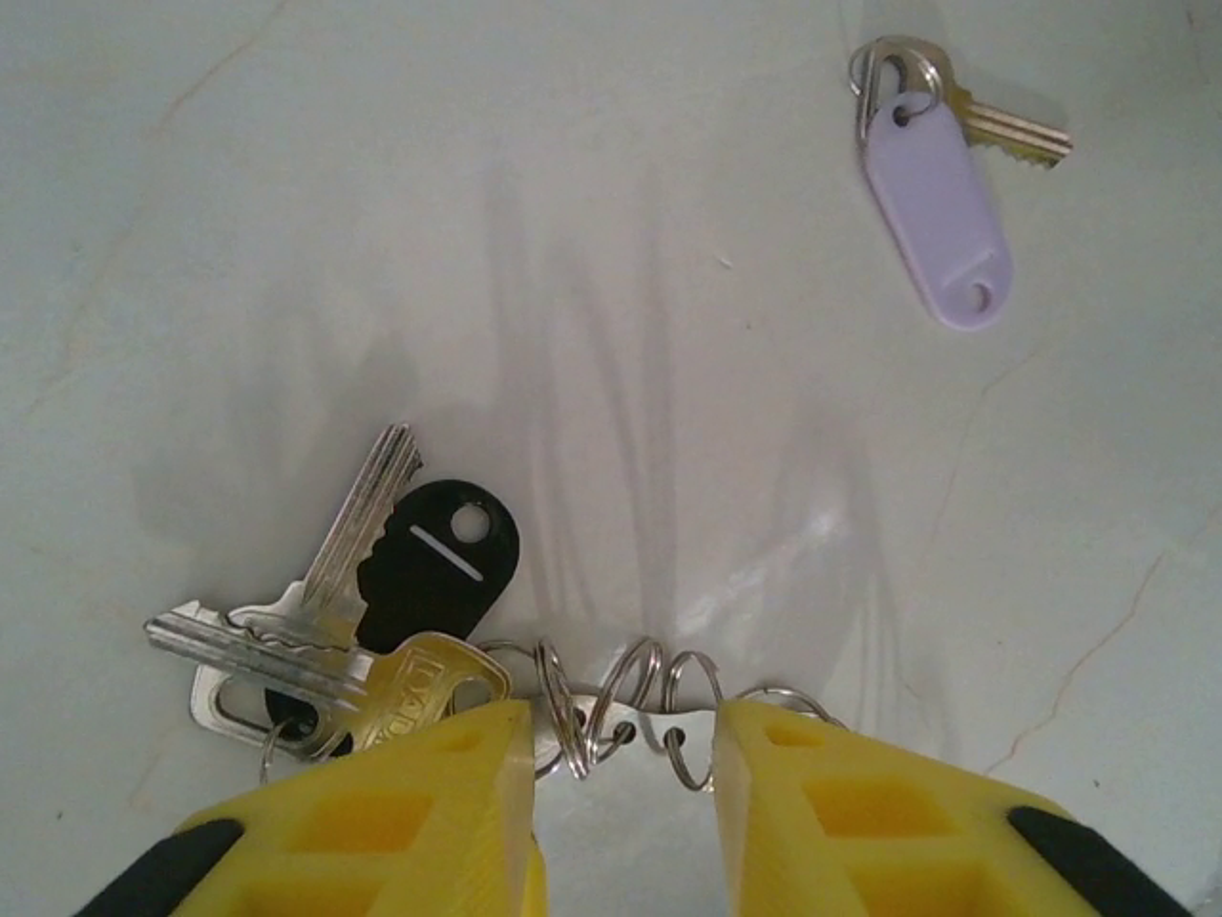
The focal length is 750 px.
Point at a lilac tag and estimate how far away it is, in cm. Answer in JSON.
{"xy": [927, 186], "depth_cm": 14.7}
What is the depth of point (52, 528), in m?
0.11
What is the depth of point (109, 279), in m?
0.11
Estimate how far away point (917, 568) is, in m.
0.15
